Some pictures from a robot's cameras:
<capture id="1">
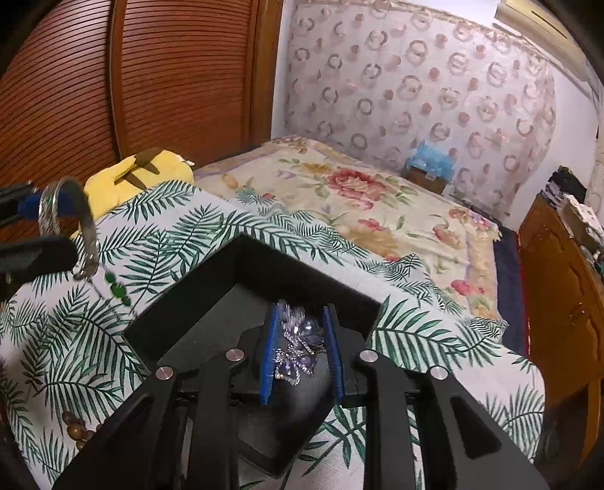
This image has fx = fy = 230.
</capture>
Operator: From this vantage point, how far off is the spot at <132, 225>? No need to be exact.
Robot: approx. 27 cm
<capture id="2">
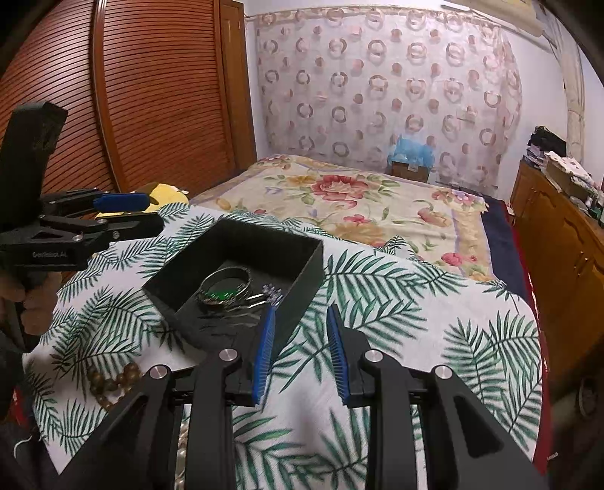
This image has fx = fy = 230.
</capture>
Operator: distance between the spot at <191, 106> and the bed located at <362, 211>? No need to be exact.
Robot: approx. 97 cm
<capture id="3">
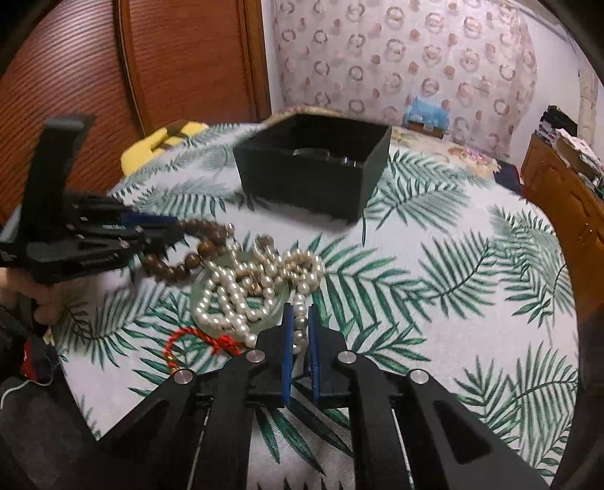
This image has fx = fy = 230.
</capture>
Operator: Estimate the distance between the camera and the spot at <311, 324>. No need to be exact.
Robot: approx. 10 cm
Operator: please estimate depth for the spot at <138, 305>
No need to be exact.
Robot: approx. 16 cm
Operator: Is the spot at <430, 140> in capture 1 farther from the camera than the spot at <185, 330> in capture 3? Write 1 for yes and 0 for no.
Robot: 1
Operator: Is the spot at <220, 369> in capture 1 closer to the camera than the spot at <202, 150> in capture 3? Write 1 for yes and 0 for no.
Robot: 1
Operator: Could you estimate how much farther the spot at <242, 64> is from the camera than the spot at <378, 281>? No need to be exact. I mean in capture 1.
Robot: approx. 61 cm
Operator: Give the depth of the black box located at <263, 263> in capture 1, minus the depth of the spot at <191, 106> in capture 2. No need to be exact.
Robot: -69 cm
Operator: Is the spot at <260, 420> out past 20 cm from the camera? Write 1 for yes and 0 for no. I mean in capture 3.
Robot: 0
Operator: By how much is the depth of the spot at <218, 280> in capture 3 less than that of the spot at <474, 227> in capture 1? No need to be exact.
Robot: 72 cm
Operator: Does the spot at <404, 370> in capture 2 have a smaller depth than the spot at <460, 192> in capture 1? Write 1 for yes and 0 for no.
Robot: 1
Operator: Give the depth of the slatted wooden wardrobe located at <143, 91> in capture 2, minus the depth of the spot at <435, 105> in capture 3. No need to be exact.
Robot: -76 cm
